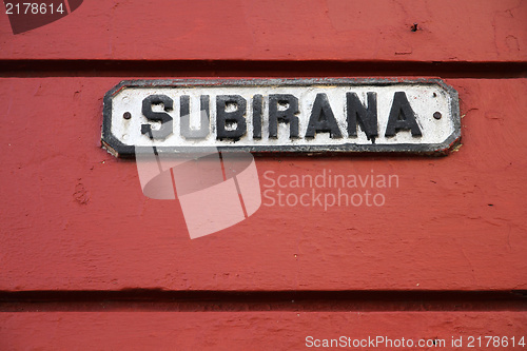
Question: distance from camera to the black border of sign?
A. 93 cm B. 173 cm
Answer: A.

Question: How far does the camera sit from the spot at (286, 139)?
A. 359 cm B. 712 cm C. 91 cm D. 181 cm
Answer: C.

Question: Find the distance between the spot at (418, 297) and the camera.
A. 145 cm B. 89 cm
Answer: B.

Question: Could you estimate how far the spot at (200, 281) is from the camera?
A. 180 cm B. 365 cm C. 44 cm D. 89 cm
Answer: D.

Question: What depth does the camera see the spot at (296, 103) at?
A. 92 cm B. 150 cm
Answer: A.

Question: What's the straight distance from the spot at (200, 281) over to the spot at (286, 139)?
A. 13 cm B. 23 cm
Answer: B.

